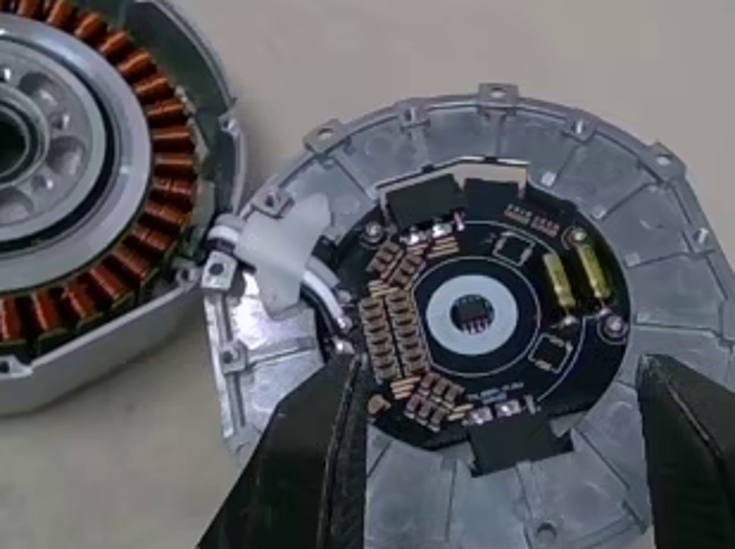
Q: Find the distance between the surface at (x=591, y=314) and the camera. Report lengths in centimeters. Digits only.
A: 14.2
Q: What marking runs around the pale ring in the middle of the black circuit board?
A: A thin white circular line is printed around it.
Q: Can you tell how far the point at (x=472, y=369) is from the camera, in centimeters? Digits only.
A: 14.2
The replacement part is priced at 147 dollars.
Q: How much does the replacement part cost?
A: The replacement part costs 147 dollars.
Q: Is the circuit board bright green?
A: No, the circuit board is black.
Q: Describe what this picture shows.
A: Two dark gripper fingers are in front of an opened metal motor housing with a round black circuit board, next to another part holding a ring of copper coils.
